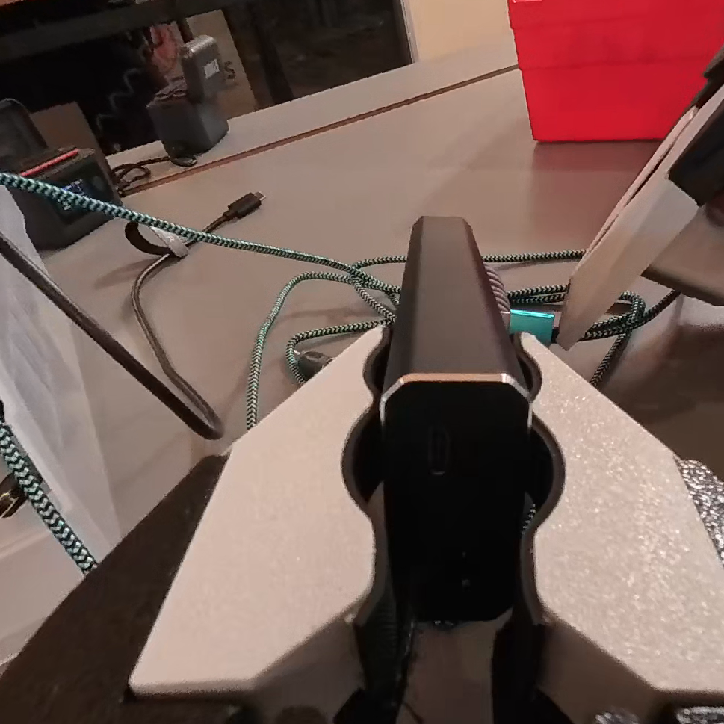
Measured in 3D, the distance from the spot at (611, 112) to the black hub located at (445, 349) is 379 mm.
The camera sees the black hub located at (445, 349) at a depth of 104 mm.
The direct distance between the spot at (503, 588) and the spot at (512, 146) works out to 421 mm.
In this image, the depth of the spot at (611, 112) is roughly 403 mm.
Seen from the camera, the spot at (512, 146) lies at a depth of 461 mm.
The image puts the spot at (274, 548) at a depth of 80 mm.
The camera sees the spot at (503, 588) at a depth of 106 mm.
